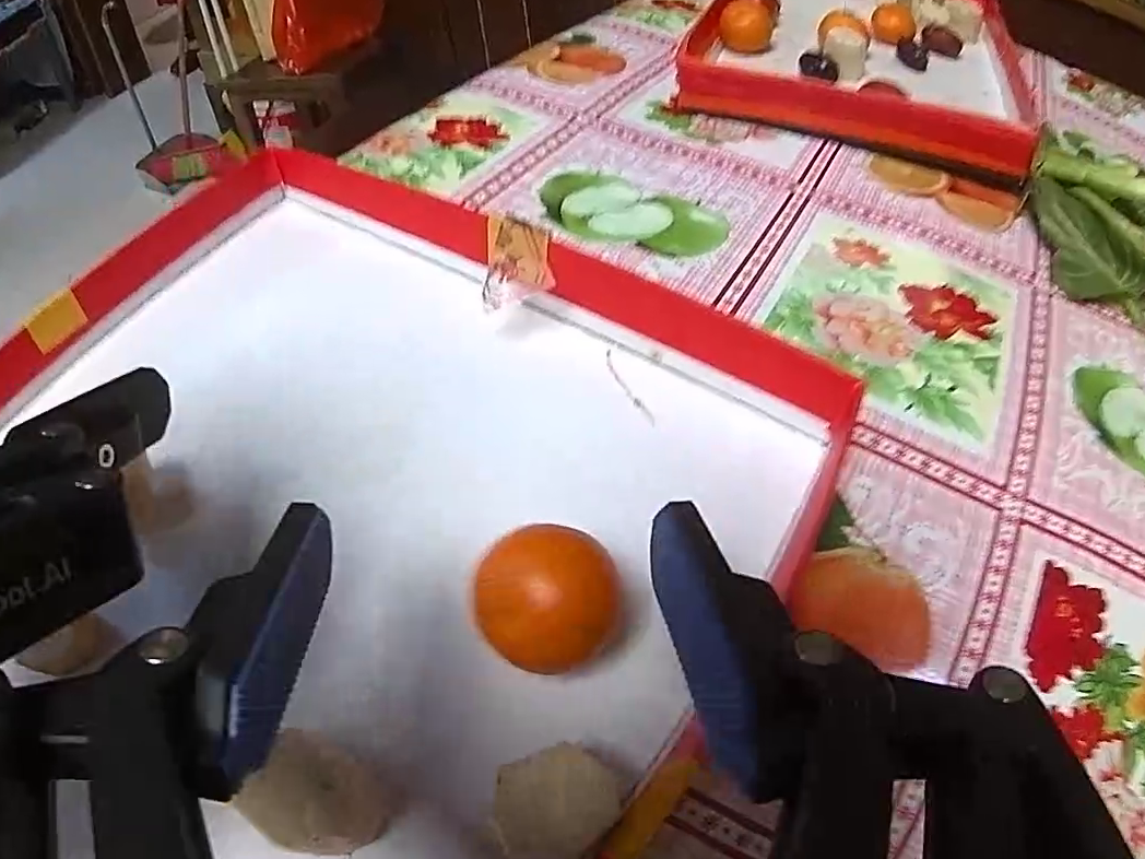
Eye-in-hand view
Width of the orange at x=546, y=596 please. 3.2 cm
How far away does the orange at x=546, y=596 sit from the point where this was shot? 13.4 cm
